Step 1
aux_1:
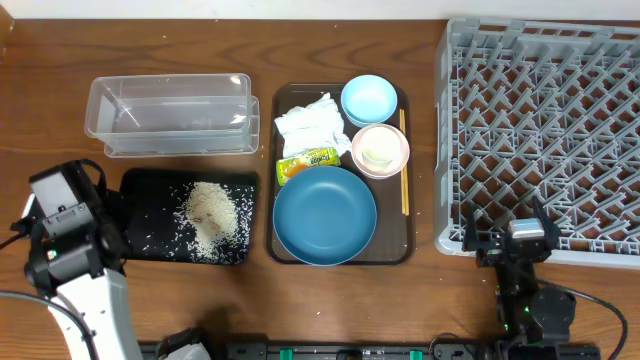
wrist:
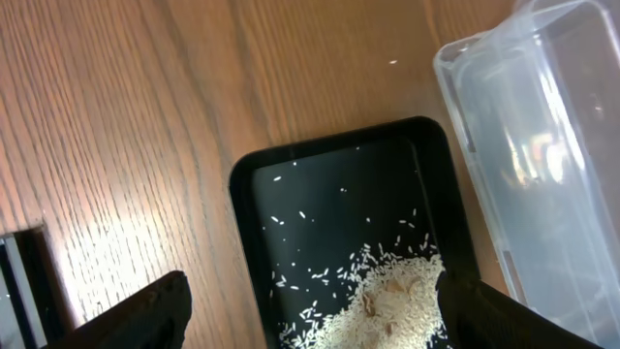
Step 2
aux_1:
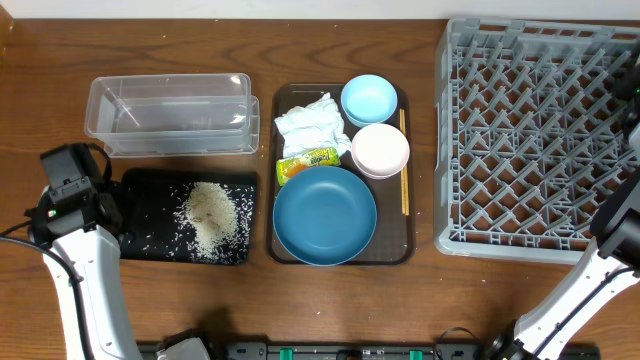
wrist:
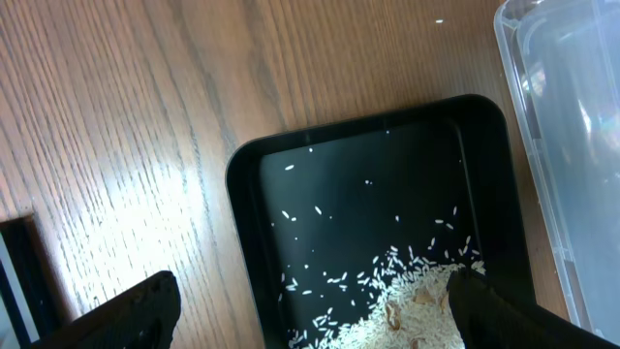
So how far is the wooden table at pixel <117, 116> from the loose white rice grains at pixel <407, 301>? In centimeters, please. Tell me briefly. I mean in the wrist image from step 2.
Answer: Around 26.0 centimeters, point to point.
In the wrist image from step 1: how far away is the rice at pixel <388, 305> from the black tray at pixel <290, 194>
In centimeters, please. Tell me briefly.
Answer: Around 13.5 centimeters.
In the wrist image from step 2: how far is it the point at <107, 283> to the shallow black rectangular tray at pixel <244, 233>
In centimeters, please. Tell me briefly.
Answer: Best guess: 11.8 centimeters.
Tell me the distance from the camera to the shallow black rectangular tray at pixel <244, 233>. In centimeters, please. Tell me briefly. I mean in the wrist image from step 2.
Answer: Roughly 21.3 centimeters.
